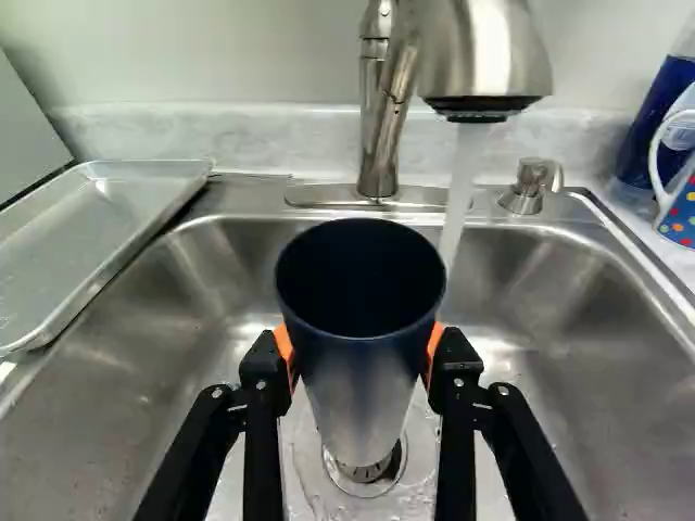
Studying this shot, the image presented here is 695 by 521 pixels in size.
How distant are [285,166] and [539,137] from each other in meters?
0.378

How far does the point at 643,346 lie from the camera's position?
0.244m

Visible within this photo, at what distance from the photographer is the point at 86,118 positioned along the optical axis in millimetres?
386

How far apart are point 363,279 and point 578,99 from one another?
436mm

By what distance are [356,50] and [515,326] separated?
43.9cm

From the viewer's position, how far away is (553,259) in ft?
1.048

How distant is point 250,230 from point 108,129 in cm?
30.1

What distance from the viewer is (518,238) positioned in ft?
1.068

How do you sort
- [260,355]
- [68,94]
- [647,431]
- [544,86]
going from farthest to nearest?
[68,94]
[647,431]
[260,355]
[544,86]

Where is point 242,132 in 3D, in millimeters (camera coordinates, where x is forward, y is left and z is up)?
(388, 172, 208)

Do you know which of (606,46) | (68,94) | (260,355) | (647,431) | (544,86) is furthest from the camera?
(68,94)

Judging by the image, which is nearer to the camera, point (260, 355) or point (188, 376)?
point (260, 355)

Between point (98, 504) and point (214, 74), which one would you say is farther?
point (214, 74)

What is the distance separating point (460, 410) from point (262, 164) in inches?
17.01

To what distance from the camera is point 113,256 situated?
0.793ft

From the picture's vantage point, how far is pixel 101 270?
231 millimetres

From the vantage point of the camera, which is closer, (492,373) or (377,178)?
(377,178)

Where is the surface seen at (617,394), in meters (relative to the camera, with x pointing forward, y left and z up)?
(0.265, -0.272, -0.129)

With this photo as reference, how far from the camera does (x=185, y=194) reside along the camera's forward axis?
0.340 metres

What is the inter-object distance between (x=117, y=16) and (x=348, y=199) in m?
0.374

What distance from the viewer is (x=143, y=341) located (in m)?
0.287

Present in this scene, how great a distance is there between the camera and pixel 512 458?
0.329 feet

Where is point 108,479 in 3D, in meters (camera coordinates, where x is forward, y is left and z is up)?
(0.244, 0.245, -0.204)
